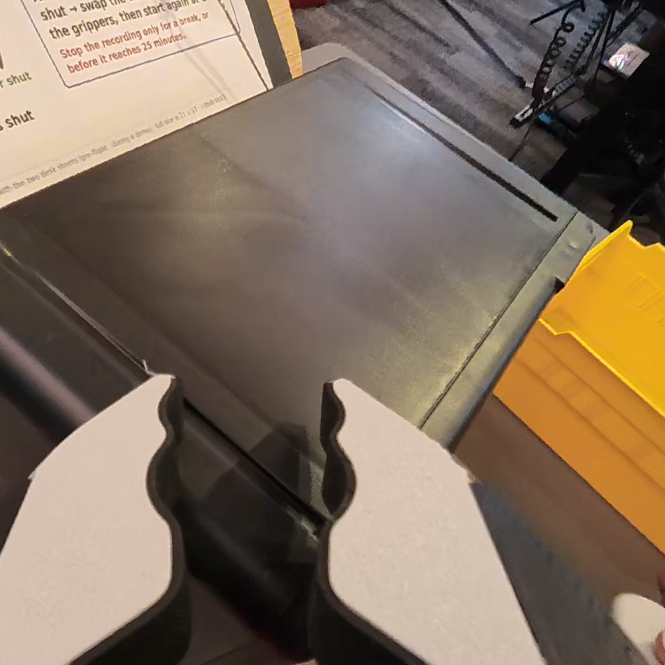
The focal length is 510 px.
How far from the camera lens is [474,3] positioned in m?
3.682

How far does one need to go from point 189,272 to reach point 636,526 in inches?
18.55

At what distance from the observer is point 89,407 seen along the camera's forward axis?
125 millimetres

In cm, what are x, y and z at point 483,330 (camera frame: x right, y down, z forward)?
(5.4, 0.2, 20.6)

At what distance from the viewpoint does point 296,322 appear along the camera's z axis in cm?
17.2

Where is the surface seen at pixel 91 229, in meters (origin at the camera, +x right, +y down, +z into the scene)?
(-0.080, -0.033, 0.164)

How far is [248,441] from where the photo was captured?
137 mm

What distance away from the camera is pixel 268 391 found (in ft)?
0.493

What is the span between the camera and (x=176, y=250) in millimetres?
173

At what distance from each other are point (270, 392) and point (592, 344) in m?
0.571

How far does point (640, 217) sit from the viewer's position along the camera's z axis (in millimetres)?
2617

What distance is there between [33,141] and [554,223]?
0.240 meters

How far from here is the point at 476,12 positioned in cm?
356.9

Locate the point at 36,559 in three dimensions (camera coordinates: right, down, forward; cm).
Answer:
(-4.4, 3.4, 6.5)

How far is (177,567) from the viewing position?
2.64 inches
